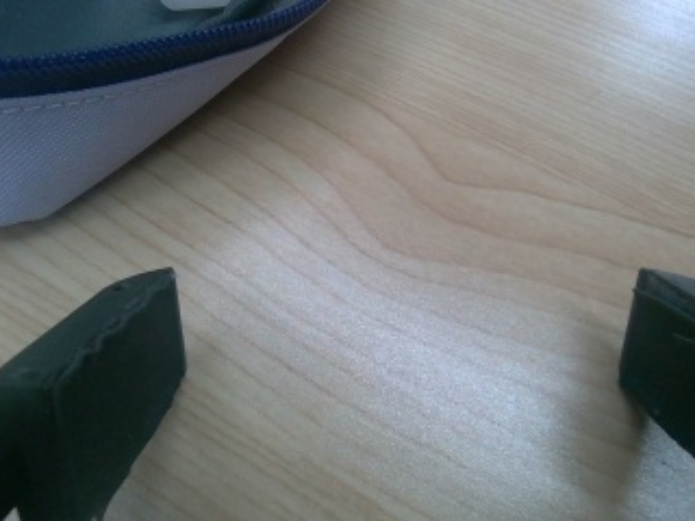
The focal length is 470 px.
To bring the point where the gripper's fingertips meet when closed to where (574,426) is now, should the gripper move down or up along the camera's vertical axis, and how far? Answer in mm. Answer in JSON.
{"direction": "down", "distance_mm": 24}

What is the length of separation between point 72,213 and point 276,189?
0.05 meters

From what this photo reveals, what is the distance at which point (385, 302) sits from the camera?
10.4cm

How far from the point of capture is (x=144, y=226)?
0.12 metres

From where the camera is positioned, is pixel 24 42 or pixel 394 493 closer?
pixel 394 493

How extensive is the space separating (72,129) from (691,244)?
0.14 meters

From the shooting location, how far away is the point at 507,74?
13.5cm

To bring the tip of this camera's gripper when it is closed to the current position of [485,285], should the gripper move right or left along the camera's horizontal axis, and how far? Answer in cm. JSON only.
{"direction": "right", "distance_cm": 1.9}

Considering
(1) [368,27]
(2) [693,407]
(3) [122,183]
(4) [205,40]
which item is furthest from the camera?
(1) [368,27]

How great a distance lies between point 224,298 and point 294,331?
0.058 feet

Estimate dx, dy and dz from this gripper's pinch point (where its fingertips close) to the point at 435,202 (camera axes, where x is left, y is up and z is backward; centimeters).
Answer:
(-1.0, 2.3, -0.4)

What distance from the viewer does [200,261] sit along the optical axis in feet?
0.36

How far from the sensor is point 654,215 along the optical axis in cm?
11.2

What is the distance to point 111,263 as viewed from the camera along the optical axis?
0.362 ft

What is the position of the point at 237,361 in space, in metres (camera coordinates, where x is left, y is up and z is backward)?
(0.023, -0.021, -0.099)

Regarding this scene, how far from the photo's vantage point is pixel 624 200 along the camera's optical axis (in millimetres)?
114

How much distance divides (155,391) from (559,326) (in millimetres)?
81

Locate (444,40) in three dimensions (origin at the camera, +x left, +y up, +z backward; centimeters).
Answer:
(-3.0, 6.7, -14.3)

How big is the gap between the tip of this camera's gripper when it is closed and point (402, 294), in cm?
0.7

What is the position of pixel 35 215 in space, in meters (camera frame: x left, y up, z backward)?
(0.072, 0.010, -0.110)

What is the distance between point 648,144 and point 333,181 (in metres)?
0.08

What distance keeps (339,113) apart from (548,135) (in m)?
0.06

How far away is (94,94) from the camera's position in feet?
0.30

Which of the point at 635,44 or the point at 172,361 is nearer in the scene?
the point at 172,361

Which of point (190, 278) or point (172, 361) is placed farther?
point (190, 278)

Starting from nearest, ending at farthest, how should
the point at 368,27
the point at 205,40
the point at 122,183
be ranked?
the point at 205,40, the point at 122,183, the point at 368,27

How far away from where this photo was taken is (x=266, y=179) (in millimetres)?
120
